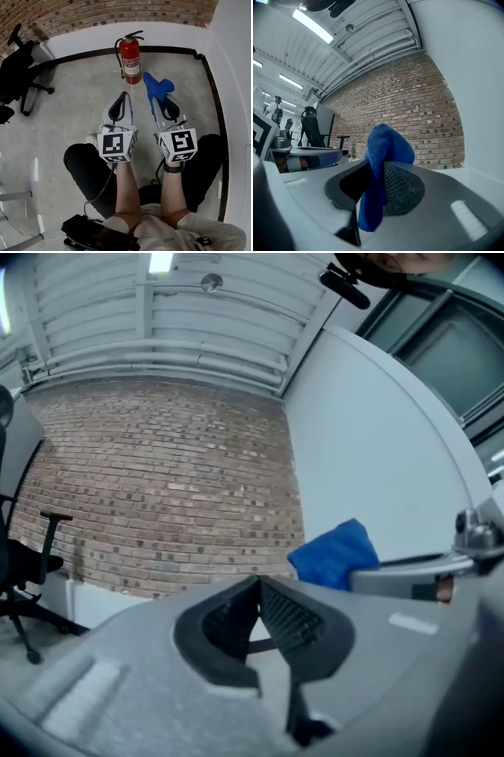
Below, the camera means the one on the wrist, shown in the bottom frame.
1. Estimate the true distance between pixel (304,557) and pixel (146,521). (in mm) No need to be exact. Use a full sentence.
The Euclidean distance from pixel (304,557) to pixel (146,521) measures 970 millimeters.
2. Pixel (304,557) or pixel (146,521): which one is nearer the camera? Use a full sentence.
In the depth comparison of pixel (304,557) and pixel (146,521), the closer one is pixel (304,557).
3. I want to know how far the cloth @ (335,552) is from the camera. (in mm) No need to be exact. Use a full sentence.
The distance between the lens and the cloth @ (335,552) is 133 millimeters.
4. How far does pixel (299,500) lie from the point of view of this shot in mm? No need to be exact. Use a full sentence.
In camera coordinates, pixel (299,500) has a depth of 1240 millimeters.
